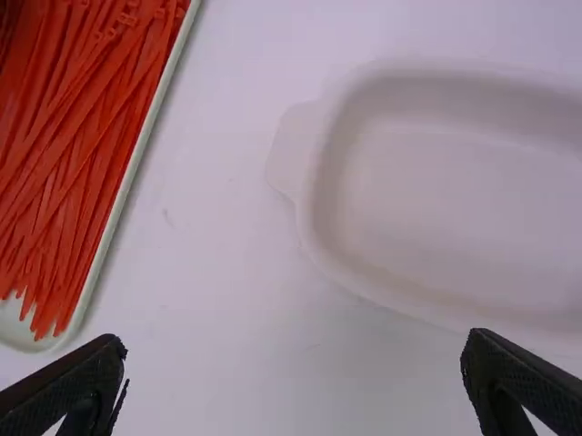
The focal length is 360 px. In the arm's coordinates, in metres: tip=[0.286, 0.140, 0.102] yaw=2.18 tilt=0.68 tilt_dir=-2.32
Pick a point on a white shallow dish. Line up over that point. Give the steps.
White shallow dish: at (431, 177)
Where the gripper would land: (331, 320)
Offset right in the picture ~ 0.068 m
Offset up in the picture ~ 0.090 m
Picture right, in the arm's axes = (cos(yaw), sin(yaw)) = (cos(2.18), sin(2.18)) = (-0.572, 0.820)
Picture up, in the arm's axes = (-sin(yaw), cos(yaw)) = (-0.820, -0.572)
Move = offset right * picture right + offset up * picture up = 0.068 * (-0.572, 0.820) + 0.090 * (-0.820, -0.572) = (-0.113, 0.004) m
New position = tip + move = (0.286, 0.140) + (-0.113, 0.004) = (0.173, 0.144) m
Distance to move = sqrt((-0.113)**2 + 0.004**2) = 0.113 m
Lined up to begin with (within 0.02 m)? 0.113 >= 0.02, so no
